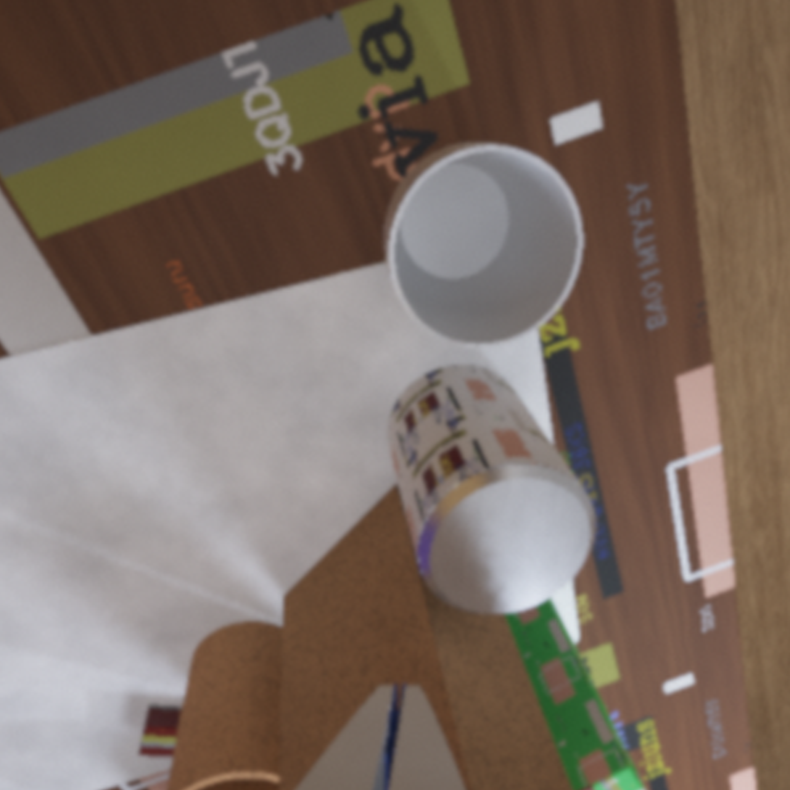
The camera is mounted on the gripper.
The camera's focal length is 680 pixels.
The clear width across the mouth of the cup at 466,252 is 7.2 centimeters.
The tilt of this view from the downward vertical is 25 deg.
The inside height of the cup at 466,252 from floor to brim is 6.1 centimeters.
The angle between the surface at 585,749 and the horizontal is 90 deg.
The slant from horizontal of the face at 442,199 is 0 deg.
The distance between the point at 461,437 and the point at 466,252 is 9.5 centimeters.
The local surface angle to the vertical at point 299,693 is 0 deg.
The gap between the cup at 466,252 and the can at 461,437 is 3.1 centimeters.
